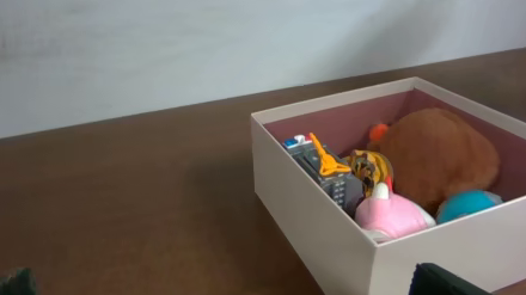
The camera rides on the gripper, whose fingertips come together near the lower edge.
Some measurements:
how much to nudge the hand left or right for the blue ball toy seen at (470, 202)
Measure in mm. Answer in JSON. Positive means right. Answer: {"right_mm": 182}
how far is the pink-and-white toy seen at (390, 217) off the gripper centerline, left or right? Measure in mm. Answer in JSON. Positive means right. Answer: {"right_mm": 123}
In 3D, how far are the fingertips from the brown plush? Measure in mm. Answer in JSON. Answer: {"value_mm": 287}
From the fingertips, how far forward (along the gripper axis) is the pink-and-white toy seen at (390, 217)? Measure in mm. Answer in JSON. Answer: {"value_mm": 170}
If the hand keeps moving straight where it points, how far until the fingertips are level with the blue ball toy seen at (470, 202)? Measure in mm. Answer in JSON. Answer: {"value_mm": 171}
